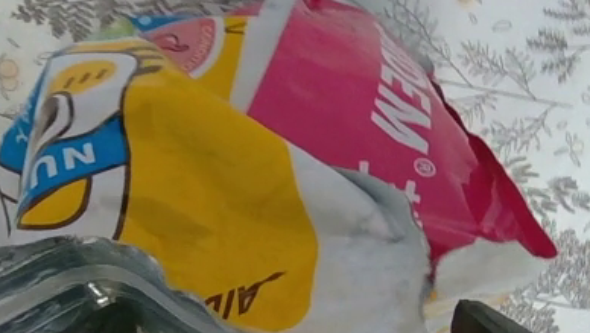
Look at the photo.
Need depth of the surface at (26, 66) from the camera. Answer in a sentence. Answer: Relative to the camera, the surface at (26, 66) sits at a depth of 360 mm.
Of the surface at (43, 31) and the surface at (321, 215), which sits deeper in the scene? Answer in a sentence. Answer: Of the surface at (43, 31) and the surface at (321, 215), the one with the larger depth is the surface at (43, 31).
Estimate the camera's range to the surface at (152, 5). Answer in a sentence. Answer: The surface at (152, 5) appears at a camera distance of 363 mm.
